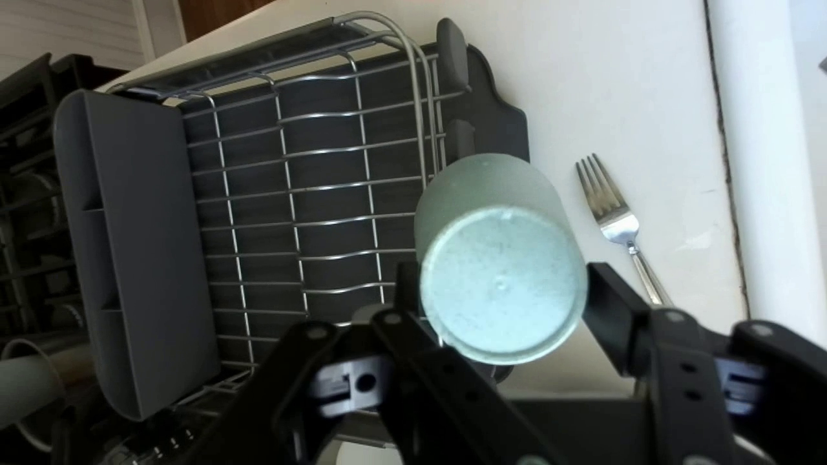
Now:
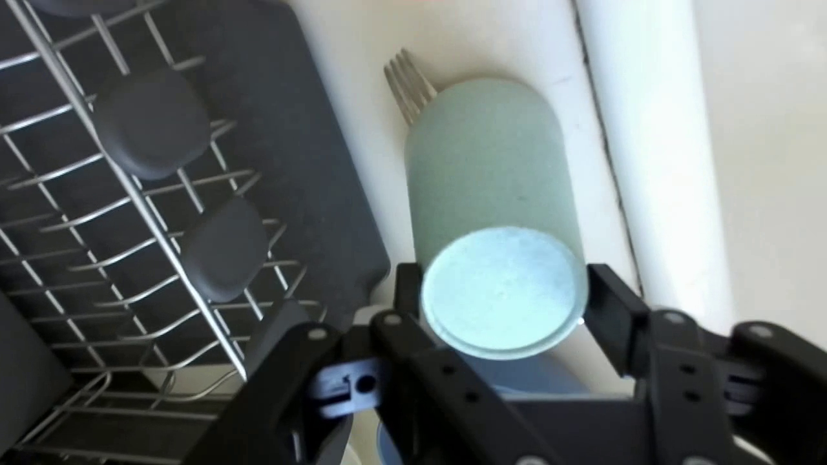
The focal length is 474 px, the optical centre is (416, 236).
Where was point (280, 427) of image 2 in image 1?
on the gripper
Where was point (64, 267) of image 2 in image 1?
[269, 268]
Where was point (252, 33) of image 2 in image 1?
[493, 126]
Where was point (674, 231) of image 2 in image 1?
[788, 319]
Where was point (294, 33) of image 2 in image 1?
[520, 132]
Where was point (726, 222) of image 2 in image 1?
out of view
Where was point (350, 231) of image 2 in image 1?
hidden
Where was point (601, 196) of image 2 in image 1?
[728, 283]
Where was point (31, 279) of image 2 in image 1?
[235, 274]
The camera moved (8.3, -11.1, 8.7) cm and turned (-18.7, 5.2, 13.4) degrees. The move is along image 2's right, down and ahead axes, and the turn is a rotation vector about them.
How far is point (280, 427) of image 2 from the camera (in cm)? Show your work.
Match in image 1: it moves with the camera, so can't triangulate
Depth ≈ 8.6 cm
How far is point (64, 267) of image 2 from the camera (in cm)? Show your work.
Match in image 1: (269, 268)
Lens distortion: small
Without the rotation = (269, 268) rotated by (18.7, -5.2, -13.4) degrees = (210, 151)
Disparity in x = 210 - 64 = 146 px
Pixels from centre = 210 - 416 = -206 px
Depth = (focal length × move right - pixels from centre × move ahead) / disparity = (474 × 8.3 - (-206) × 8.7) / 146 = (3934.2 - (-1792.2)) / 146 = 5726.4 / 146 = 39.2 cm
